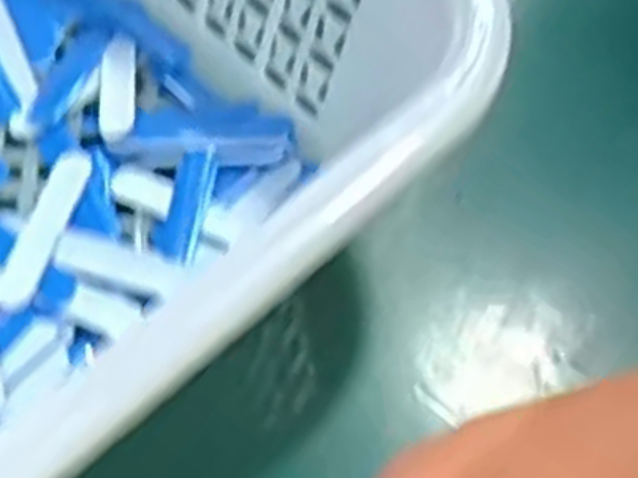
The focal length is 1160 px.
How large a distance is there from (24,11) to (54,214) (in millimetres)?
74

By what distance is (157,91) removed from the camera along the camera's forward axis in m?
0.343

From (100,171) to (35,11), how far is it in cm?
6.3

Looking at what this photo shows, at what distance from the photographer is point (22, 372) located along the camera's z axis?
283 millimetres

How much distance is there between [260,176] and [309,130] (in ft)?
0.066

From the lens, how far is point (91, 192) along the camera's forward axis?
1.038ft

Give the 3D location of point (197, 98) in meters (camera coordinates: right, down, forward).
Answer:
(-0.037, -0.042, 0.345)

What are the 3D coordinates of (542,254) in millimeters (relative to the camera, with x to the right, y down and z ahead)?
(148, 10, 787)

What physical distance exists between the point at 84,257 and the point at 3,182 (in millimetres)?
36

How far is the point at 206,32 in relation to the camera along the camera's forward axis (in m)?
0.340

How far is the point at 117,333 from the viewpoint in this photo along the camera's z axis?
0.961 ft

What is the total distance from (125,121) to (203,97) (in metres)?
0.030

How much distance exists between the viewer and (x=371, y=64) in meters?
0.301

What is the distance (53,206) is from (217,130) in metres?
0.053

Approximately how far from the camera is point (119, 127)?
0.323 meters

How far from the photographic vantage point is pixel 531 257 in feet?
2.599

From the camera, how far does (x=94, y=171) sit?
0.320 metres

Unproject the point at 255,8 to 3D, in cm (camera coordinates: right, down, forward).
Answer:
(-1.8, -6.4, 32.3)
